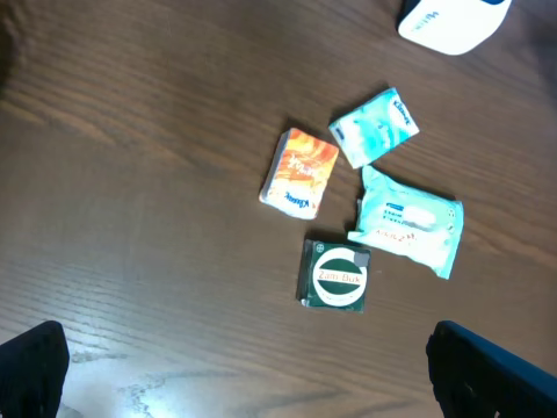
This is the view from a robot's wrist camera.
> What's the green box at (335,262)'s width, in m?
approx. 0.065 metres
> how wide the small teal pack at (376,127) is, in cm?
approx. 5.1 centimetres
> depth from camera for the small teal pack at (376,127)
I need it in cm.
approx. 36.8 centimetres
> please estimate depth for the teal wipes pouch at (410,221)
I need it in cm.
approx. 36.9 centimetres
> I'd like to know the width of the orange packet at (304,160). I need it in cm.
approx. 5.5 centimetres
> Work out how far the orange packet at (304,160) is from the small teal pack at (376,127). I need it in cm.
approx. 8.3 centimetres
